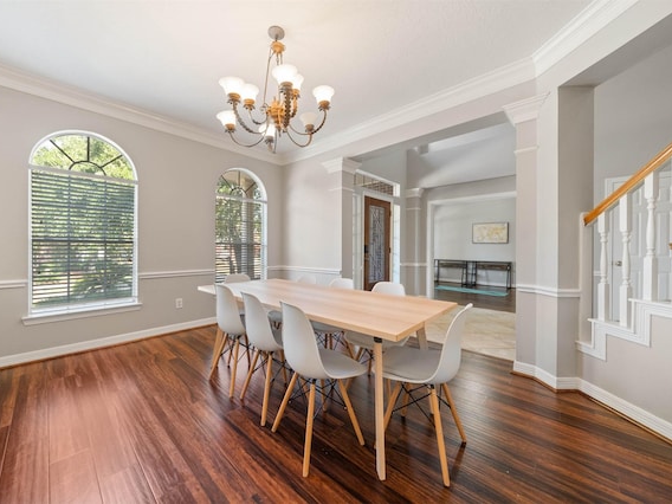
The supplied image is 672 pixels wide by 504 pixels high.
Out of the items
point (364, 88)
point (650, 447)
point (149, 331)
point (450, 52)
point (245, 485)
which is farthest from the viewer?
point (149, 331)

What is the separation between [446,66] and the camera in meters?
2.52

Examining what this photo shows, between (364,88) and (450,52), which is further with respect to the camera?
(364,88)

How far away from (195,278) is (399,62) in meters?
3.48

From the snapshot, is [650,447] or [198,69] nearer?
[650,447]

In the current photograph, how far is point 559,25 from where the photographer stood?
2.09 m

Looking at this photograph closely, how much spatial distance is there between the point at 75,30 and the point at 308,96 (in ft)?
6.23

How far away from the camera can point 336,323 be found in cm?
141

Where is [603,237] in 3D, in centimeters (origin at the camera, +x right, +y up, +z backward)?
(201, 11, -219)

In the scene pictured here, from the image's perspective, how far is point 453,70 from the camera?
8.42 feet

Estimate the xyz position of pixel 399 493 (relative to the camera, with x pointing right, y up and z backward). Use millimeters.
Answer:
(284, -1110, -1292)

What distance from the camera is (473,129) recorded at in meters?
3.01

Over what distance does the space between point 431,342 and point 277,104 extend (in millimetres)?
2973

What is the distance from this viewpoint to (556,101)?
2.29 meters

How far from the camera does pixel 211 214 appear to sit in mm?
3892

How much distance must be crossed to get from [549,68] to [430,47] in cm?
99

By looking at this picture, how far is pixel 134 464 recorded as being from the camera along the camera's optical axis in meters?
1.41

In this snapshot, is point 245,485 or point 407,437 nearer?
point 245,485

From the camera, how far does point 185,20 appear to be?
1.92m

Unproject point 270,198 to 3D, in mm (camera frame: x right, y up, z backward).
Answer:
(-1128, 907, -4647)

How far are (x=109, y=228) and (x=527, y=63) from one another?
4.48 meters

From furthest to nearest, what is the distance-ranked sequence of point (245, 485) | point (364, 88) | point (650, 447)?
point (364, 88)
point (650, 447)
point (245, 485)

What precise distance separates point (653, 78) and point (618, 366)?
343 centimetres
